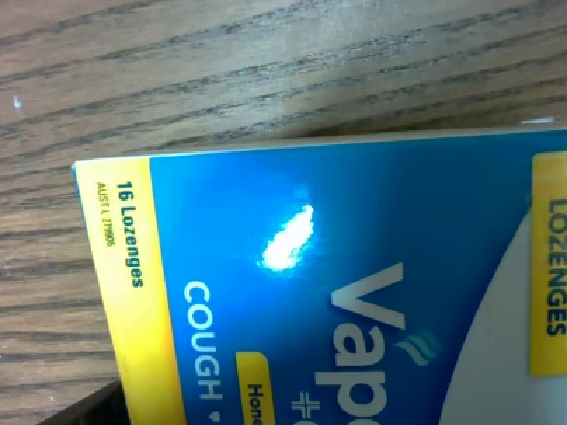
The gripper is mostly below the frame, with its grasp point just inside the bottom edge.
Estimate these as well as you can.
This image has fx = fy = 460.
(1) from the fingertips, is the blue box near (338,286) under 70 mm away
Solution: yes
